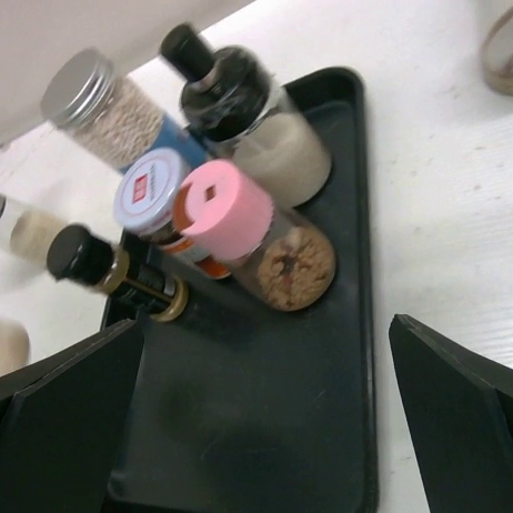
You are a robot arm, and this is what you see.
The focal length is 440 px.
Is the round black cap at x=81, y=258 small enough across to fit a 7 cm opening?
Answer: Yes.
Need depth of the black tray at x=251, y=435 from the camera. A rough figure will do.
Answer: 28 cm.
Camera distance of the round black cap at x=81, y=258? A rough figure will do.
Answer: 28 cm.
